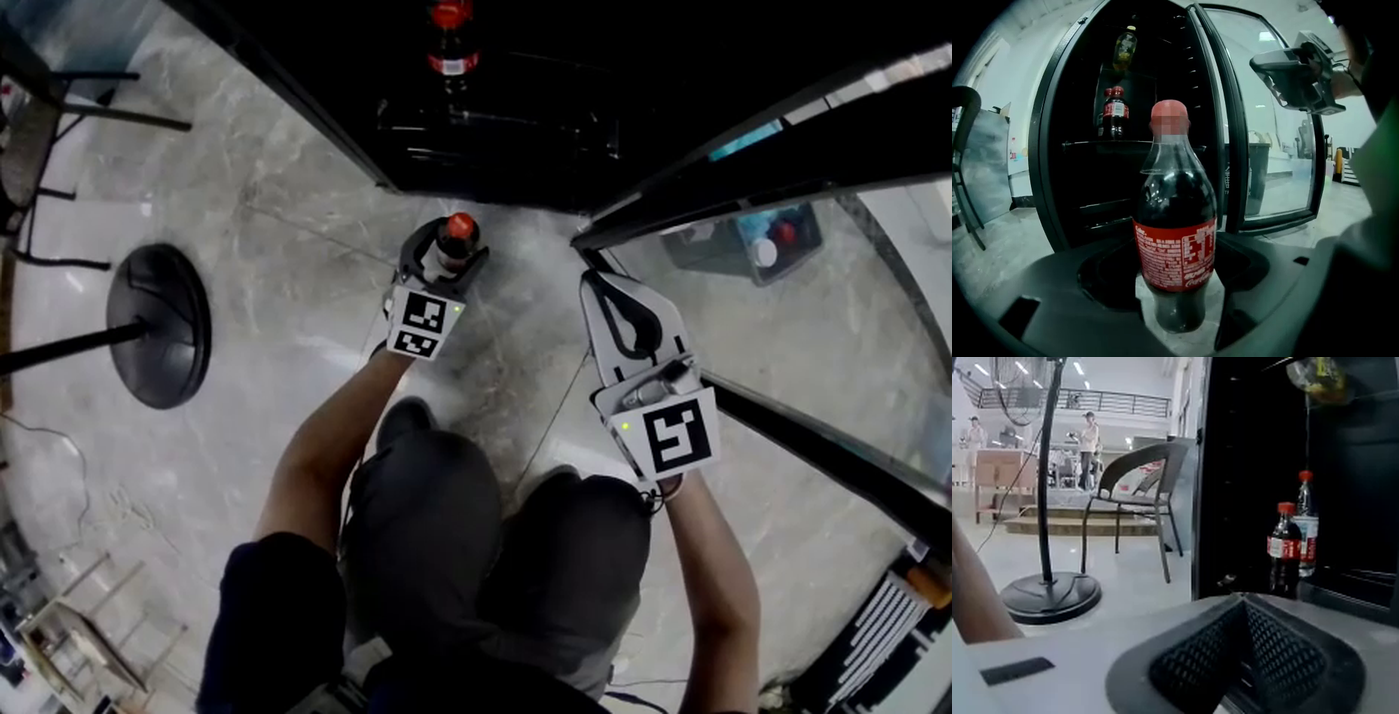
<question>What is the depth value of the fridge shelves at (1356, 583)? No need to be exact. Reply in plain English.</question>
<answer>It's roughly 35 cm from the lens.</answer>
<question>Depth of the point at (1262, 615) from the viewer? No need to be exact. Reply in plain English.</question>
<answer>Around 10 cm.</answer>
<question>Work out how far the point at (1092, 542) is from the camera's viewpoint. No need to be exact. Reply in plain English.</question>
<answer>About 185 cm from the camera.</answer>
